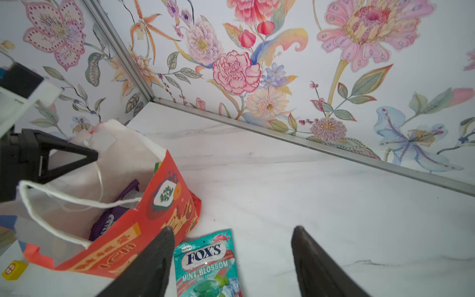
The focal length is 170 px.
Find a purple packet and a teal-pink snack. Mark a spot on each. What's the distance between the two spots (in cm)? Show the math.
Purple packet: pixel (123, 195), depth ≈ 37.2 cm
Teal-pink snack: pixel (205, 262), depth ≈ 35.3 cm
Difference across the image ≈ 22.5 cm
Depth difference = 37.2 − 35.3 = 1.9 cm
Total distance = √(difference across the image² + depth difference²) = √(22.5² + 1.9²) = 22.6 cm
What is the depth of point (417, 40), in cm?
28.1
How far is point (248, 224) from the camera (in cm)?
40.1
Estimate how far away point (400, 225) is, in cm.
35.9
